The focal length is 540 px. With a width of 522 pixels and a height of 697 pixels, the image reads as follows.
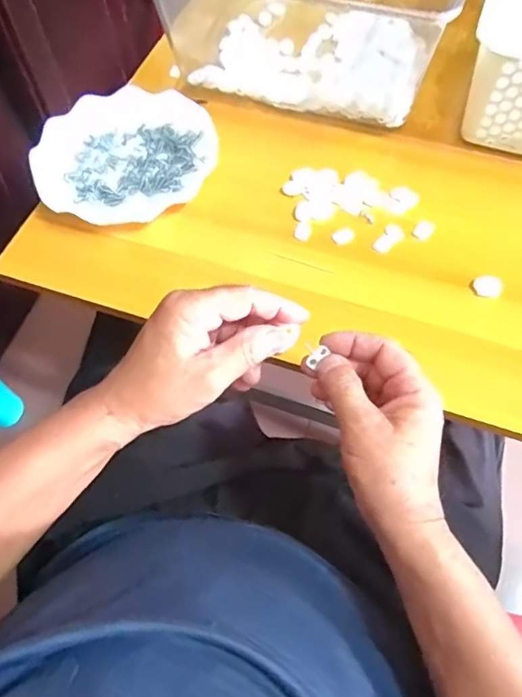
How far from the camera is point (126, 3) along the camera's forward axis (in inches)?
40.16

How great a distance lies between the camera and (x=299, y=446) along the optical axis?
18.87 inches

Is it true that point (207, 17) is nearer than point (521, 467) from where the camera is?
Yes

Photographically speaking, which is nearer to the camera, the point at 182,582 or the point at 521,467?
the point at 182,582

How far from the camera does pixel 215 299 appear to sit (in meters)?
0.337

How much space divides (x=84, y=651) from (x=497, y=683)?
8.58 inches

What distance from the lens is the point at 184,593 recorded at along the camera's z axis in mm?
298

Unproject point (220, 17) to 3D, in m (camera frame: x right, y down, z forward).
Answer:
(-0.051, -0.415, 0.674)

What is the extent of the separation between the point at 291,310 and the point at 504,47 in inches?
12.85

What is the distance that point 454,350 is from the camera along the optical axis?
0.463 m

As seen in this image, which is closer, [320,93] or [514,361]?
[514,361]

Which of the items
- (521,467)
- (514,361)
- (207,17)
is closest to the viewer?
(514,361)

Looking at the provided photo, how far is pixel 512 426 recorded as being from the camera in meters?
0.436

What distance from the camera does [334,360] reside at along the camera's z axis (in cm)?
36.9

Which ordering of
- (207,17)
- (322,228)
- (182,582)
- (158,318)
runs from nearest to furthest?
(182,582) < (158,318) < (322,228) < (207,17)

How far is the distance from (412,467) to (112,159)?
44.5cm

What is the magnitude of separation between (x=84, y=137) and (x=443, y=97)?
404 millimetres

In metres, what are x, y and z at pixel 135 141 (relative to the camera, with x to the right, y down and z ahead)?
(-0.135, -0.223, 0.580)

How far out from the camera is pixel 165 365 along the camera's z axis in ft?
1.081

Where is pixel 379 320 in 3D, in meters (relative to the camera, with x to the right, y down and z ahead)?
(0.106, -0.025, 0.482)

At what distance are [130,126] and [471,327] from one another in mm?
415

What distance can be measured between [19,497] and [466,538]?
368mm

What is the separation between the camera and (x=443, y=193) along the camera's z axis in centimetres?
52.8
